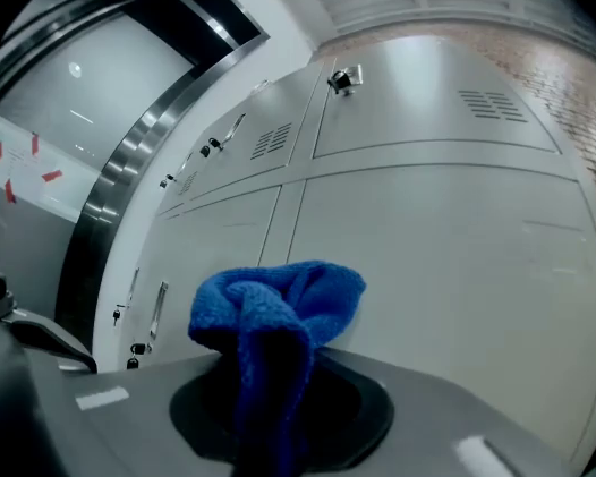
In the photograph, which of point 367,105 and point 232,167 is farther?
point 232,167

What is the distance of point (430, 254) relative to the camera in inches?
3.67

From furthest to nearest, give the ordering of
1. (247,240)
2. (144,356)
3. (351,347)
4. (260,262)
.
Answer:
(144,356) → (247,240) → (260,262) → (351,347)

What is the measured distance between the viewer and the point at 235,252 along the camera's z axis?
0.183m

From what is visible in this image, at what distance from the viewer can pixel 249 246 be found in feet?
0.573

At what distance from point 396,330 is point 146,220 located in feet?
2.506

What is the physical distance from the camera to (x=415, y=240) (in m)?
0.101

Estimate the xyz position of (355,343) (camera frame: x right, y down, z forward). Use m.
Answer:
(0.036, 0.064, 0.092)

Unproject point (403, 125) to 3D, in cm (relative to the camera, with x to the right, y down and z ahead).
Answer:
(10.6, -11.5, 14.4)

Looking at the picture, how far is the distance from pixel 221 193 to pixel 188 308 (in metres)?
0.184

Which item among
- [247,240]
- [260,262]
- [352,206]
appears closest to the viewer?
[352,206]

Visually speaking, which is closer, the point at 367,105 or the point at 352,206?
the point at 352,206

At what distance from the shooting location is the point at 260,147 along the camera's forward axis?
0.262m

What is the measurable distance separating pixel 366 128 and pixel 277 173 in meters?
0.114

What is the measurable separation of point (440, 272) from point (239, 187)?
24.6 cm

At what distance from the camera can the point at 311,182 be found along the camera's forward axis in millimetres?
169

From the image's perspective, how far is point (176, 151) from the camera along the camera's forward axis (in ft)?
1.957

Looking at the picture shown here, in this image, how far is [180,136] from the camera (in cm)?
60.9

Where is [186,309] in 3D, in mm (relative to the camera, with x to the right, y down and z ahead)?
(-150, 94, 191)

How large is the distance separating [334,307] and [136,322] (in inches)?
19.31

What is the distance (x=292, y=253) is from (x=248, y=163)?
0.188m

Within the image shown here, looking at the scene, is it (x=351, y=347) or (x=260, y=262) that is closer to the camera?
(x=351, y=347)

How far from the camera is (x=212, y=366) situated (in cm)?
6.4
